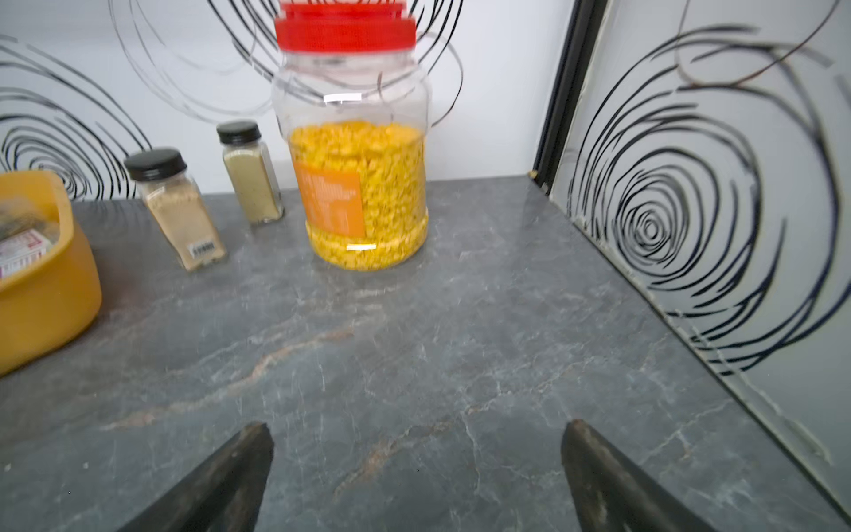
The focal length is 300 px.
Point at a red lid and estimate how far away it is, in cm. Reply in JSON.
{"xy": [314, 28], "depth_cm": 19.7}
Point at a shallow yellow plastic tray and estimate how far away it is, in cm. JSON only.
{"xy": [63, 303], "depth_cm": 22.7}
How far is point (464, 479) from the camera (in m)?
0.176
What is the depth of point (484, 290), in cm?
29.2
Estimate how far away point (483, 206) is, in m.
0.412
